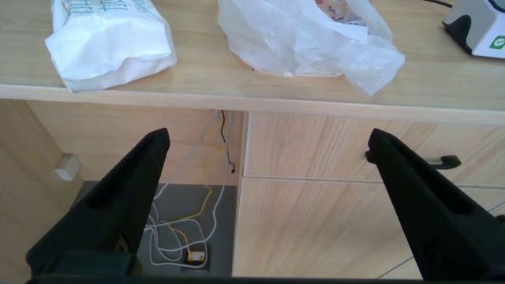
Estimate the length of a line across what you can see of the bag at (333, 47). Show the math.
Actual span: about 18.6 cm
Endpoints: (230, 47), (394, 47)
Apparent span = 394 - 230 = 164 px
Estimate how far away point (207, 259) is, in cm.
109.2
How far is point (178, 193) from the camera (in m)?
1.27
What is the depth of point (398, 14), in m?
0.46
